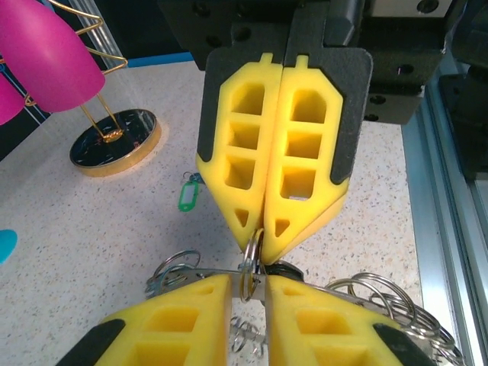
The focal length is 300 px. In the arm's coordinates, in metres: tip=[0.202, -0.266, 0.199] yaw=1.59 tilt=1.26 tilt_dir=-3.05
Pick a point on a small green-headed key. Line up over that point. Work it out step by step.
Small green-headed key: at (188, 197)
Spot straight below the gripper: (248, 291)
Offset right in the picture ≈ -0.123 m
Offset up in the picture ≈ 0.216 m
Picture right, in the arm's axes = (cos(yaw), sin(yaw)) = (cos(1.59), sin(1.59)) = (-0.019, 1.000)
Picture up, in the arm's axes = (-sin(yaw), cos(yaw)) = (-1.000, -0.019)
Move = offset right × picture right + offset up × picture up = -0.123 × (-0.019, 1.000) + 0.216 × (-1.000, -0.019) = (-0.214, -0.127) m
New position = tip + move = (0.202, -0.266) + (-0.214, -0.127) = (-0.012, -0.393) m
Length of the move = √((-0.214)² + (-0.127)²) = 0.249 m
Already lined up (within 0.02 m)? 0.249 ≥ 0.02, so no
